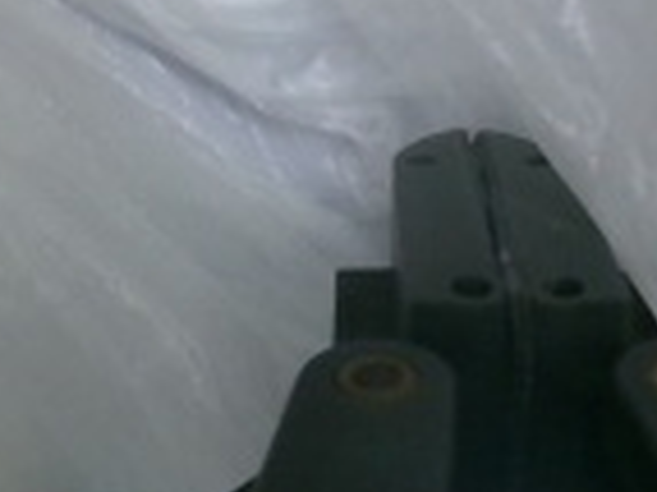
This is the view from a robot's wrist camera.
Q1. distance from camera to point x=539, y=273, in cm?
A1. About 8.4cm from the camera.

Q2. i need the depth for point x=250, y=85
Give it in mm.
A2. Roughly 119mm.

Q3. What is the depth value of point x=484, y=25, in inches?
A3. It's about 4.7in away.

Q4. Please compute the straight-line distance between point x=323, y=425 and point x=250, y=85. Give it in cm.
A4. About 6.0cm apart.

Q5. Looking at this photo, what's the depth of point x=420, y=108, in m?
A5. The depth is 0.121m.

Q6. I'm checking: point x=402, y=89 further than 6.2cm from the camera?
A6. yes

